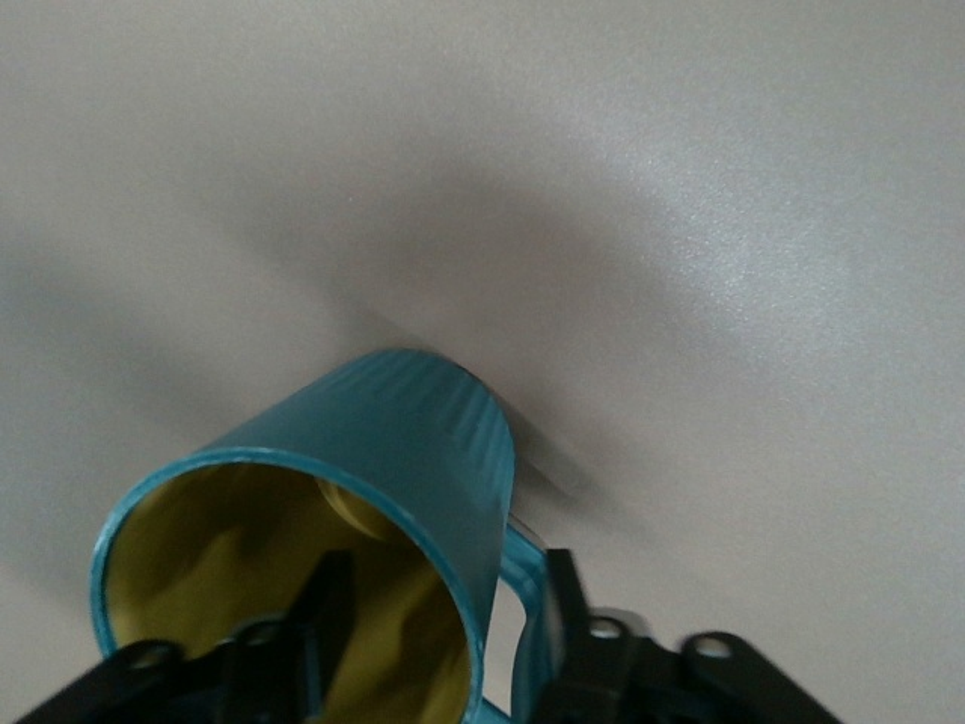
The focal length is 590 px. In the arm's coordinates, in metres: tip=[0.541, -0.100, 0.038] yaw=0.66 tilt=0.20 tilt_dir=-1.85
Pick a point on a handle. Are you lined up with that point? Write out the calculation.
Handle: pixel (523, 561)
Spot straight below the gripper: (473, 506)
Offset right in the image ≈ 0.019 m
Offset up in the image ≈ -0.017 m
Image right, in the arm's axes = (cos(yaw), sin(yaw)) = (cos(0.66), sin(0.66)) = (0.790, 0.613)
Image up, in the arm's axes = (-sin(yaw), cos(yaw)) = (-0.613, 0.790)
Move = offset right × image right + offset up × image up = 0.019 × (0.790, 0.613) + (-0.017) × (-0.613, 0.790) = (0.025, -0.002) m
Target = tip + move = (0.541, -0.100) + (0.025, -0.002) = (0.566, -0.102) m
Length of the move = √(0.025² + (-0.002)²) = 0.025 m
Lined up (within 0.02 m)? 0.025 ≥ 0.02, so no
